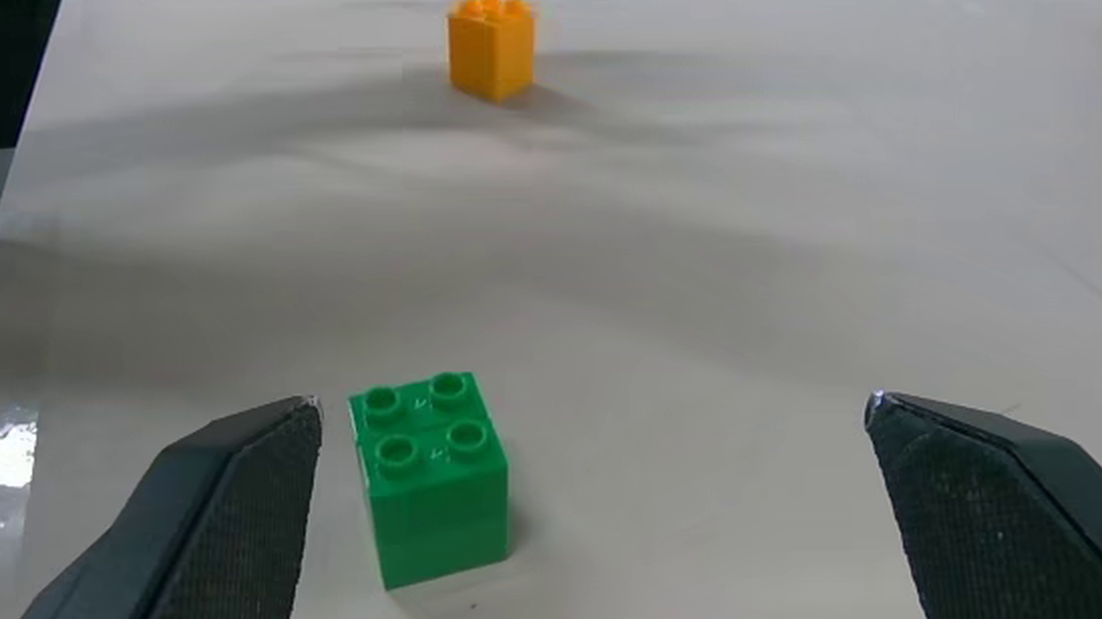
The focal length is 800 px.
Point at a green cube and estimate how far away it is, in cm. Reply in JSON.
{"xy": [435, 465], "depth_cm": 16.9}
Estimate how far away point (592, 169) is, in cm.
32.6
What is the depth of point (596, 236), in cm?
29.1
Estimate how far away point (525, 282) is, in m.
0.268
